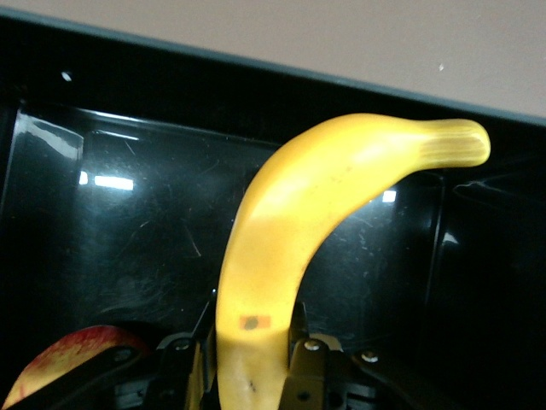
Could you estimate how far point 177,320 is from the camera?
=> about 0.223 m
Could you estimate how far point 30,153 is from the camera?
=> about 0.216 m
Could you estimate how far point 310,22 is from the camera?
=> about 0.234 m
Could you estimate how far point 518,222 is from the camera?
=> about 0.178 m
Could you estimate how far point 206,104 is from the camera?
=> about 0.180 m
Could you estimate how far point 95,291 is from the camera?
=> about 0.219 m
